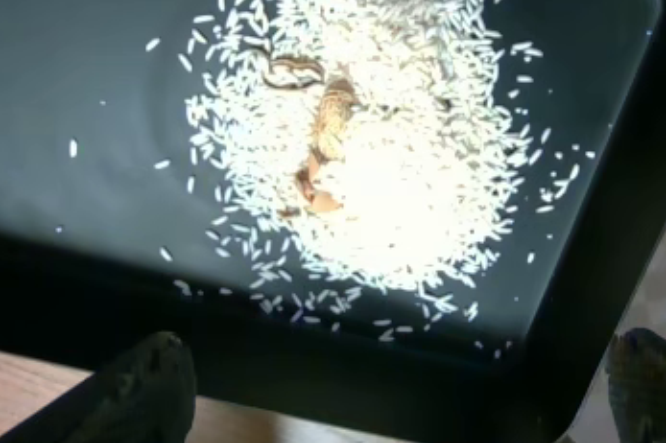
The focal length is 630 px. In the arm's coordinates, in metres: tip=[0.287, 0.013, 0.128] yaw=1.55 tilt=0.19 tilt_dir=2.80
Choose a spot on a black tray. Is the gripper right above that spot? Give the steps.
Black tray: pixel (35, 292)
Going straight down, the gripper lands at: (372, 137)
Error right in the picture ~ -0.126 m
Error up in the picture ~ -0.060 m
Picture right, in the arm's axes = (cos(yaw), sin(yaw)) = (cos(1.55), sin(1.55)) = (0.021, 1.000)
Picture up, in the arm's axes = (-sin(yaw), cos(yaw)) = (-1.000, 0.021)
Move = error right * picture right + error up * picture up = -0.126 * (0.021, 1.000) + (-0.060) * (-1.000, 0.021) = (0.057, -0.127) m
Goal = tip + move = (0.287, 0.013) + (0.057, -0.127) = (0.344, -0.114) m
Length of the move = sqrt(0.057**2 + (-0.127)**2) = 0.139 m
Lined up (within 0.02 m)? 0.139 >= 0.02, so no
